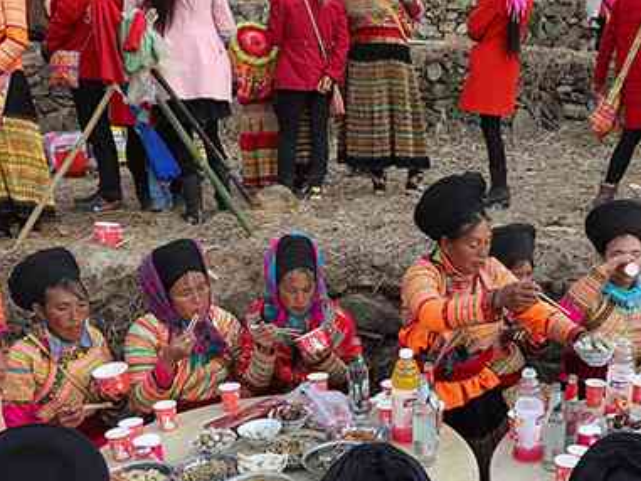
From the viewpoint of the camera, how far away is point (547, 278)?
568cm

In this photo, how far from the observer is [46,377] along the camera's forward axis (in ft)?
13.4

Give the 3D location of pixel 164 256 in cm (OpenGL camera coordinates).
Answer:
(-74, -10, -428)

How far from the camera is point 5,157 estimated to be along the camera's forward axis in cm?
639

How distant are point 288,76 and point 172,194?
1.45m

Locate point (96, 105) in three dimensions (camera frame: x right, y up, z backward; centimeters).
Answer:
(-167, 100, -702)

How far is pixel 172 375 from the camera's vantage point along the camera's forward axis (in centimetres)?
418

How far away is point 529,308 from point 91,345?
2152mm

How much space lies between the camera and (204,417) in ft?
12.4

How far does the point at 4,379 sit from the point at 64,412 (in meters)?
0.48

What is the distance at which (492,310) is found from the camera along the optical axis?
392 centimetres

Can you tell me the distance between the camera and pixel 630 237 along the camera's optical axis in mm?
4065

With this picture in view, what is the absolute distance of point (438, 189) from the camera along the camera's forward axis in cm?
406

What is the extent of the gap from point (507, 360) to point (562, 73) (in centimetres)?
856

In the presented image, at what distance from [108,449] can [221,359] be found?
1021 millimetres

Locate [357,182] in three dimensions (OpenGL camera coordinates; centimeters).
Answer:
(40, 53, -817)

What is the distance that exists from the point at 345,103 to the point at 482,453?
3.89m

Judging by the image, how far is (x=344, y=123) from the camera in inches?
293
